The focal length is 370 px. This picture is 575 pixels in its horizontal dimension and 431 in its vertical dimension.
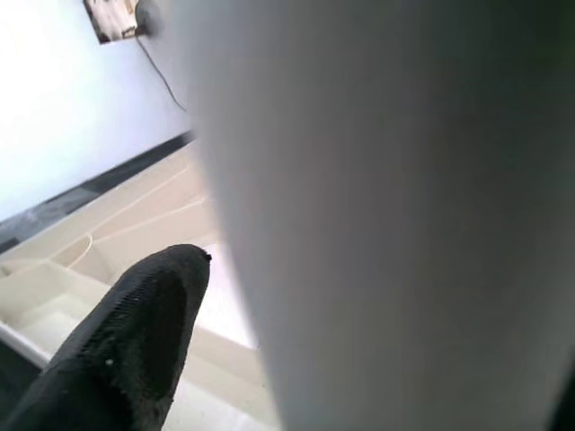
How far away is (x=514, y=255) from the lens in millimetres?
62

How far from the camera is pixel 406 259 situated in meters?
0.080

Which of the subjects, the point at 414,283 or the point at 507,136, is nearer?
the point at 507,136

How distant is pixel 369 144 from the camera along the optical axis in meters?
0.070

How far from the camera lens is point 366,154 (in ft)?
0.234

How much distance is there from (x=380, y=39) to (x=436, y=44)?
0.011 meters

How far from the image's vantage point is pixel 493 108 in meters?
0.053

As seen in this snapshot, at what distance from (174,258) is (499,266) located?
0.228 feet

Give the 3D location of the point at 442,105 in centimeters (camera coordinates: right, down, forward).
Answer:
(2.6, -1.8, 6.2)

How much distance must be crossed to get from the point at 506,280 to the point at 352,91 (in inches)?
1.83

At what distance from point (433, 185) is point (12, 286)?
348mm

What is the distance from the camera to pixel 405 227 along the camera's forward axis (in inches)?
2.86

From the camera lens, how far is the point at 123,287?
0.248 feet

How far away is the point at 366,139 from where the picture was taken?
0.231 feet

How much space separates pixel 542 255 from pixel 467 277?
1.7cm

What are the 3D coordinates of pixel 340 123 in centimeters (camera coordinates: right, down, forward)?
(1.0, -1.8, 7.2)

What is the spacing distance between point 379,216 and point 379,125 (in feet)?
0.068

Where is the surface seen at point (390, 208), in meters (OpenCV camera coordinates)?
(0.022, -0.001, 0.079)

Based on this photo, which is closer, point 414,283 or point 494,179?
point 494,179

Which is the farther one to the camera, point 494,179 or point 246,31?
point 246,31

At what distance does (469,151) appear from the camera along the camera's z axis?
0.056 meters
